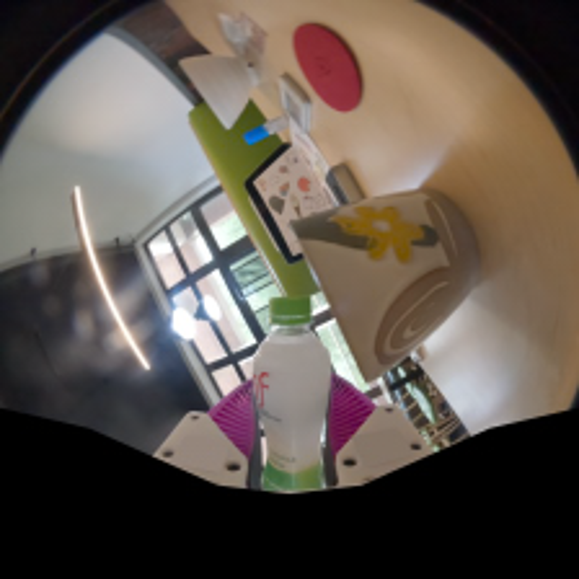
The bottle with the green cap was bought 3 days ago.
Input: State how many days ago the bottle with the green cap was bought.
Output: It was bought 3 days ago.
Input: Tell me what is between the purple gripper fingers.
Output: A white bottle with a green cap is between the purple fingers.
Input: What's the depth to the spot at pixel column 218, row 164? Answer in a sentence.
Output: It's 101.2cm away.
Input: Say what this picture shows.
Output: A gripper with purple ribbed fingers holds a white bottle with a green cap near a pale table that has a flower-decorated cup and other items on it.
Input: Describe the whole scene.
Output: The tilted wide-angle view shows an indoor room with a pale table, large dark-framed windows and a bright strip of light overhead. A cup with a yellow flower, a red disc and several smaller items sit on the table, with a green panel behind them. In the foreground, a gripper with purple fingers holds a bottle.
